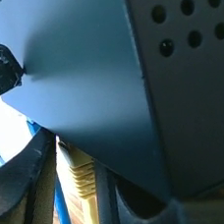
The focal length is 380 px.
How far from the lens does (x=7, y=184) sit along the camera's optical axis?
0.286ft

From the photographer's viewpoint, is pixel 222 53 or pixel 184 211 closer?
pixel 184 211

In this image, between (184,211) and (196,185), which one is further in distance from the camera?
(196,185)

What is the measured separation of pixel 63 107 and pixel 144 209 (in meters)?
0.036

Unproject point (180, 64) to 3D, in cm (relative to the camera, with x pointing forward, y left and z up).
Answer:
(5.6, -1.0, 0.7)

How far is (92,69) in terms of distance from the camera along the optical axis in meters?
0.071

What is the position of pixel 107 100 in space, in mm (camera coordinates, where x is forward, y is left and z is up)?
(69, 1, 2)

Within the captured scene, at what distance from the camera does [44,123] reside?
0.122 m

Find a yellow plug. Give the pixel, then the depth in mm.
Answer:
(84, 184), 144 mm

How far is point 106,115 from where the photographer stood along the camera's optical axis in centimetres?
7.2

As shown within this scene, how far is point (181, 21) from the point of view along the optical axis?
5.6 cm

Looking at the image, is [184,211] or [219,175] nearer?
[184,211]

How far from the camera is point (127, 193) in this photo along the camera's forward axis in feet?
0.271

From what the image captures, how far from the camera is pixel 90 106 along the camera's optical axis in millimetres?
78

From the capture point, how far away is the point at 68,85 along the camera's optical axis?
87 mm
